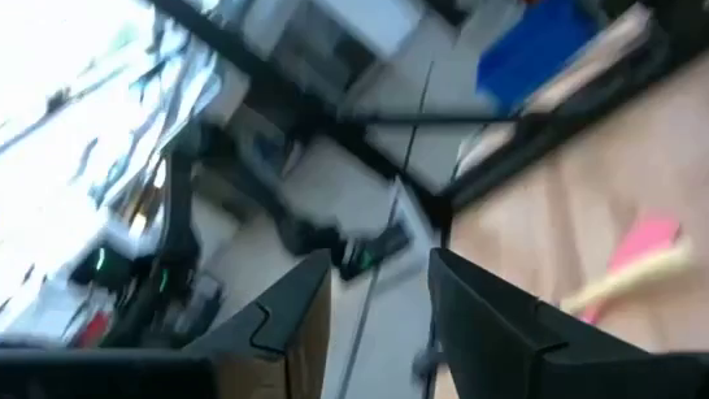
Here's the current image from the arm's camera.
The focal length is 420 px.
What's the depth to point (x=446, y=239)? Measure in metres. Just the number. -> 0.636
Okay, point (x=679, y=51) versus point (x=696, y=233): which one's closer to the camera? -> point (x=696, y=233)
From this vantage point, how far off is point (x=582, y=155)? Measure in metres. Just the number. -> 0.488
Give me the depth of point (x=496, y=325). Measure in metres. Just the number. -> 0.070
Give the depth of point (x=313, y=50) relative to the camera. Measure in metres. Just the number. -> 4.932
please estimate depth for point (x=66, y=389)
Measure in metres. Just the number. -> 0.034
